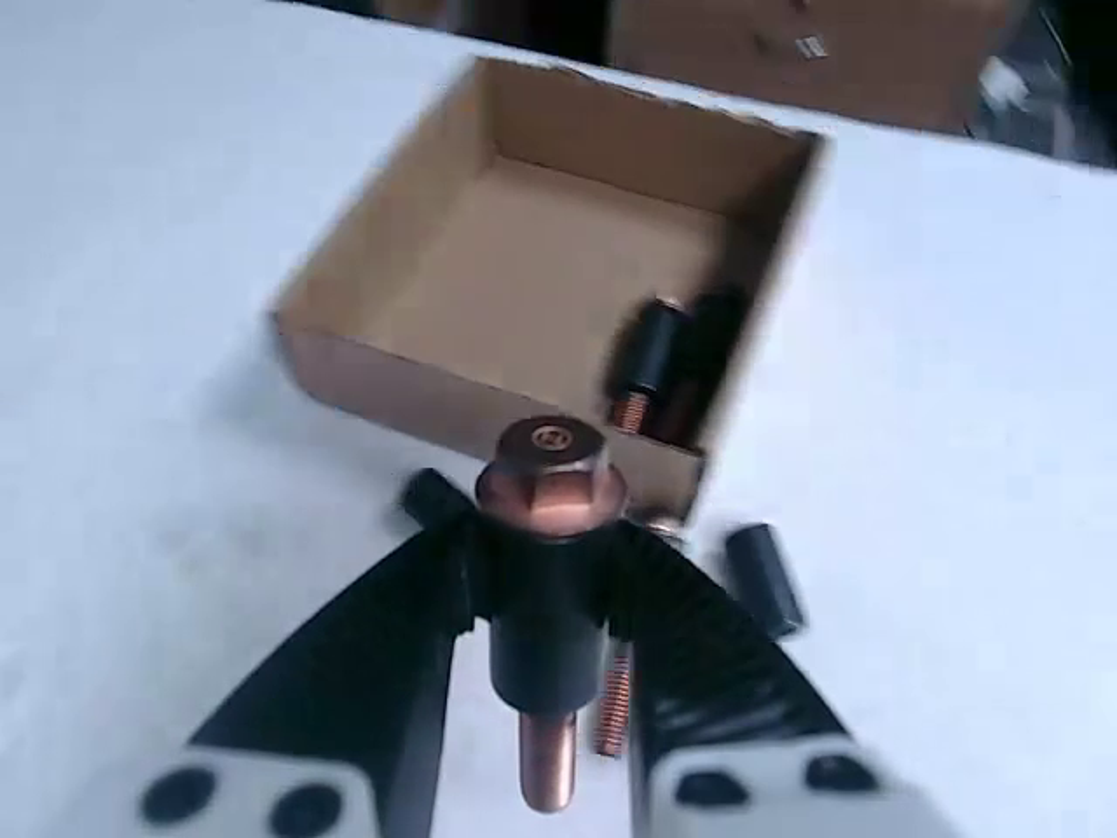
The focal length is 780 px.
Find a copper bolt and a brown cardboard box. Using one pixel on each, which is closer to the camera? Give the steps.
Copper bolt: at (548, 737), depth ~ 14.3 cm
Brown cardboard box: at (552, 196), depth ~ 35.7 cm
Comparison: 14.3 < 35.7
Answer: copper bolt
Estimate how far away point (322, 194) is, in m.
0.362
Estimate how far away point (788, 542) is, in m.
0.267
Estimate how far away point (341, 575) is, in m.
0.262
